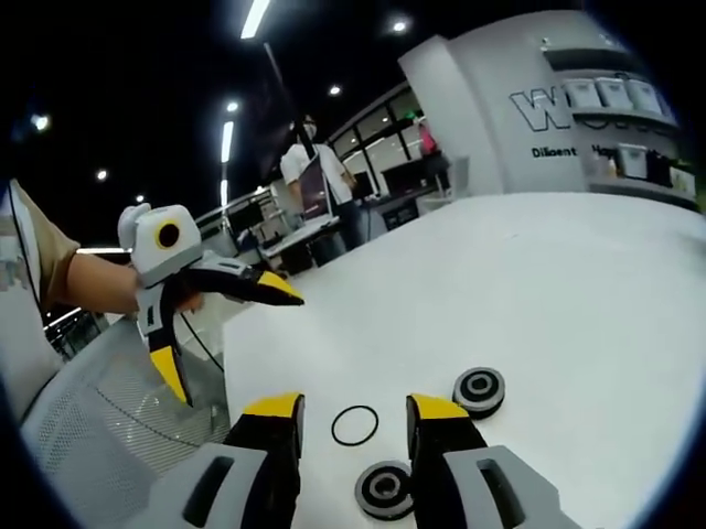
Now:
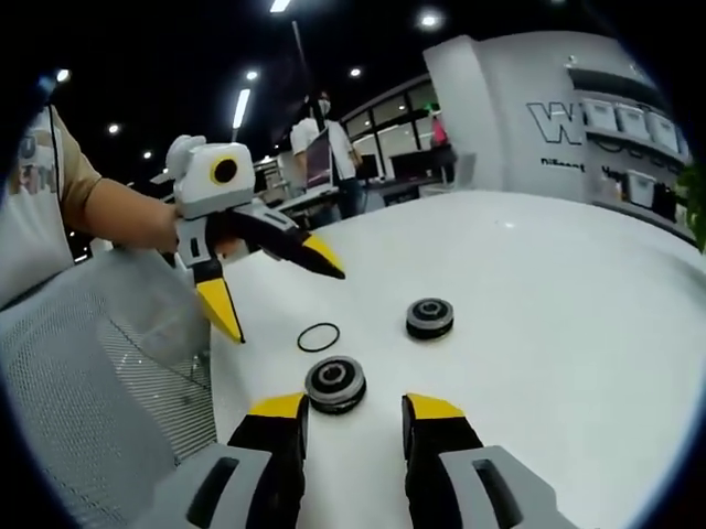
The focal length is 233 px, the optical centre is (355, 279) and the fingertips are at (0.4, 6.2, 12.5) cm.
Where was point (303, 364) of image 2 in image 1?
[344, 462]
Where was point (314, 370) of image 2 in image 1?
[363, 480]
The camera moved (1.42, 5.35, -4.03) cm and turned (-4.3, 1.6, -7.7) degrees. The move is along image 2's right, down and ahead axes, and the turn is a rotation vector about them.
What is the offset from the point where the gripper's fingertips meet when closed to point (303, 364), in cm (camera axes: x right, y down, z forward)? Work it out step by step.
Match in image 1: (344, 462)
Lens distortion: too large to triangulate
Depth ≈ 18.9 cm
Right of the camera ≈ -4.5 cm
Down from the camera ≈ 7.3 cm
From the fingertips = (right, down, depth) − fingertips = (-4.5, 7.3, 18.9) − (0.4, 6.2, 12.5) = (-4.9, 1.1, 6.4) cm
If I closed now, would that point be between the fingertips? no
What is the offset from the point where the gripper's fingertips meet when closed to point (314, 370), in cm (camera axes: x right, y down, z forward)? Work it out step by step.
Match in image 1: (363, 480)
Lens distortion: too large to triangulate
Depth ≈ 15.6 cm
Right of the camera ≈ -2.9 cm
Down from the camera ≈ 6.5 cm
From the fingertips = (right, down, depth) − fingertips = (-2.9, 6.5, 15.6) − (0.4, 6.2, 12.5) = (-3.3, 0.3, 3.1) cm
If I closed now, would that point be between the fingertips? no
